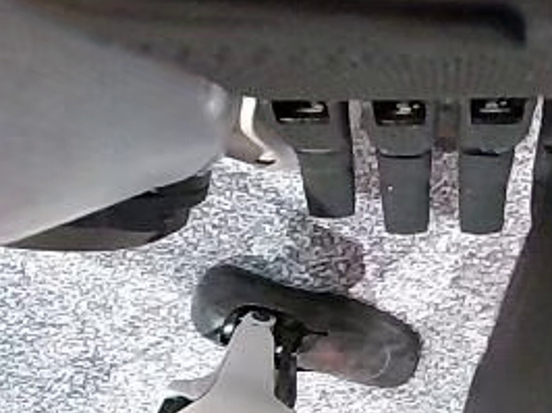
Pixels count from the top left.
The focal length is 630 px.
3D dist the spot at pixel (472,279) to the spot at pixel (312,395) (mm): 195
depth reading for the spot at pixel (312,395) (mm): 608
the spot at pixel (40,301) camera range (mm): 628
